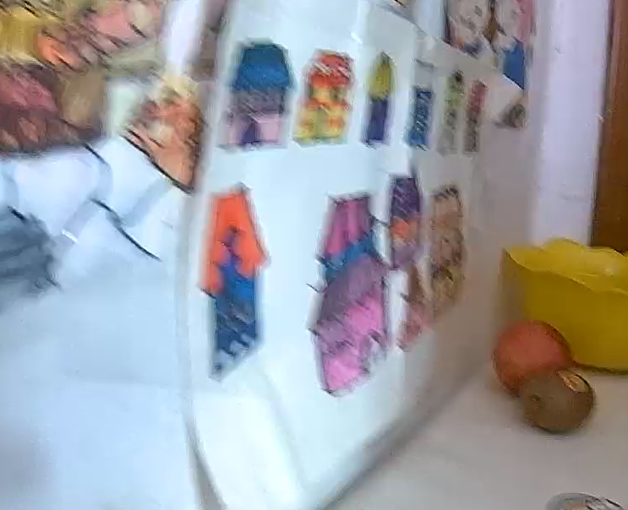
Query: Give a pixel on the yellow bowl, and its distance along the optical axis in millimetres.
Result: (605, 302), 526 mm
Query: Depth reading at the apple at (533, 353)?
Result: 497 mm
